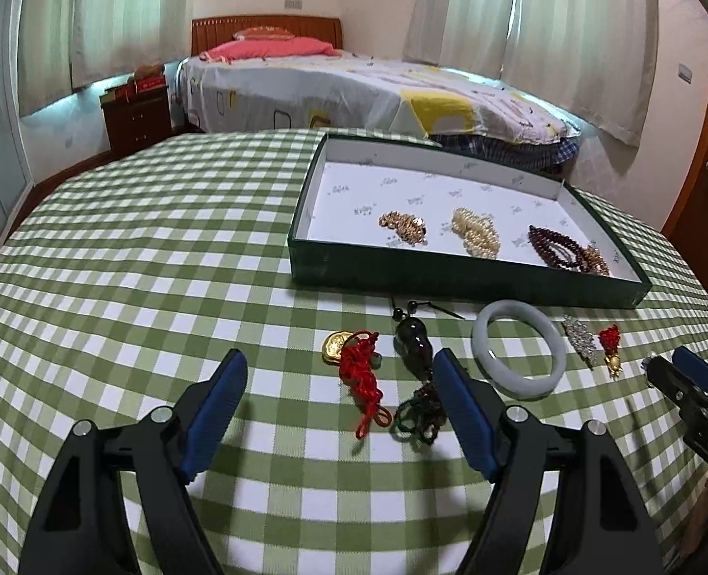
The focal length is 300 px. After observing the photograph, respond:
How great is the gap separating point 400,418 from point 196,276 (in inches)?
6.06

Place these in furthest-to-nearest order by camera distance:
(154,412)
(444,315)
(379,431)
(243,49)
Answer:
(243,49) > (444,315) > (379,431) > (154,412)

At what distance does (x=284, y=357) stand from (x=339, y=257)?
0.205ft

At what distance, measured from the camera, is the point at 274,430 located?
123 mm

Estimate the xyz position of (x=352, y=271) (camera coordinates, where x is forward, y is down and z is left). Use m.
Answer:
(0.177, -0.009, 0.001)

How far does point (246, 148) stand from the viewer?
1.126 ft

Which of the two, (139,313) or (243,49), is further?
(243,49)

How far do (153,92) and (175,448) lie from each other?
6.827 feet

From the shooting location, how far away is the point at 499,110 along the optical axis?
2.389 ft

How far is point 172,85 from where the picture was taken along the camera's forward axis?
147.5 cm

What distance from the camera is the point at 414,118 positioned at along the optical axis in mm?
461

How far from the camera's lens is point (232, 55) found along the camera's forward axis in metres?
1.336

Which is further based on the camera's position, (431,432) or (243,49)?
(243,49)

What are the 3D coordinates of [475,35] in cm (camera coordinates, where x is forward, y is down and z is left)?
(121.8, -149.4, -75.7)

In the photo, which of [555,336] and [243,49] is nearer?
[555,336]

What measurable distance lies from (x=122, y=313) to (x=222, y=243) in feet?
0.299

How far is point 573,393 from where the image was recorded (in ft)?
0.473

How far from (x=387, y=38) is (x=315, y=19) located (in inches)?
27.54

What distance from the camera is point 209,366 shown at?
0.459ft

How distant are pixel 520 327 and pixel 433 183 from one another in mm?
196

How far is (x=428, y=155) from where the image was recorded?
0.320m

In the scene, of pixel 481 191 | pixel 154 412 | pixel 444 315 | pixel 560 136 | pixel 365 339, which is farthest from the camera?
pixel 560 136

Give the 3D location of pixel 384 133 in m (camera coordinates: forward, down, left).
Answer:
(0.457, -0.257, -0.053)
